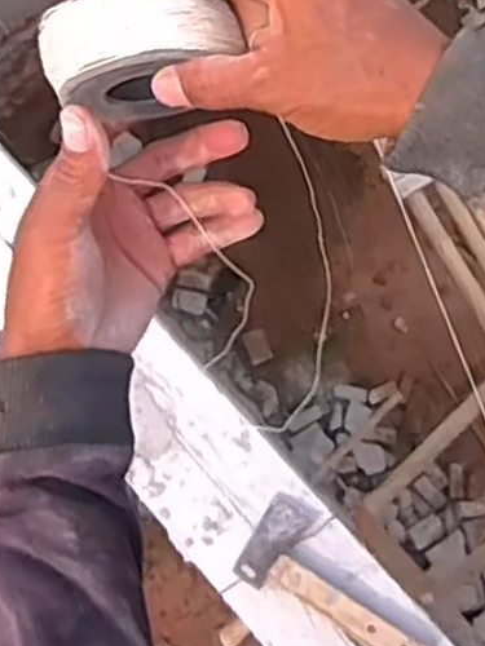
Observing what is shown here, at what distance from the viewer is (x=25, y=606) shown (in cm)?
37.4

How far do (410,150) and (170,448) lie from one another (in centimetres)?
78.0

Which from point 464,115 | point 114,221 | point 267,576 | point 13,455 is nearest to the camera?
point 464,115

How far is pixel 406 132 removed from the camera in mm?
344

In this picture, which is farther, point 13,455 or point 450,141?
point 13,455

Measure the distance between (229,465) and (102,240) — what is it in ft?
2.132

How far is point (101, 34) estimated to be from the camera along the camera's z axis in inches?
14.66

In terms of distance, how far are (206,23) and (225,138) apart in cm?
8.5

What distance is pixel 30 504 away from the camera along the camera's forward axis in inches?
15.32

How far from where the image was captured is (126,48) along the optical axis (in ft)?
1.216

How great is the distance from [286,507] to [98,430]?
639 mm

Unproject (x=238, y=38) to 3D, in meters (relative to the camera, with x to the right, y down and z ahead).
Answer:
(-0.002, -0.128, 0.390)

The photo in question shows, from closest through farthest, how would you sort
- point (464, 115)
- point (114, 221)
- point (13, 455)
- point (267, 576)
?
point (464, 115)
point (13, 455)
point (114, 221)
point (267, 576)

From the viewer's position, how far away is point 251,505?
3.444 ft

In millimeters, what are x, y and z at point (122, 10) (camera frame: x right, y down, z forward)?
(-51, -131, 368)

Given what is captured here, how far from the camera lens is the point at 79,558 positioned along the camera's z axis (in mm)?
390

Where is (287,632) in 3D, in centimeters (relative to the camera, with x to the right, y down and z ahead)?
(5.0, 33.1, 99.2)

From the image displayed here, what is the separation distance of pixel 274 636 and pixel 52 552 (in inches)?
26.40

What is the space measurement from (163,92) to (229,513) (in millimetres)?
740

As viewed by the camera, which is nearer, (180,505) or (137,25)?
(137,25)

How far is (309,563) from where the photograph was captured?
999mm

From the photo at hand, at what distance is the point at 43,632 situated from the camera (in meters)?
0.371
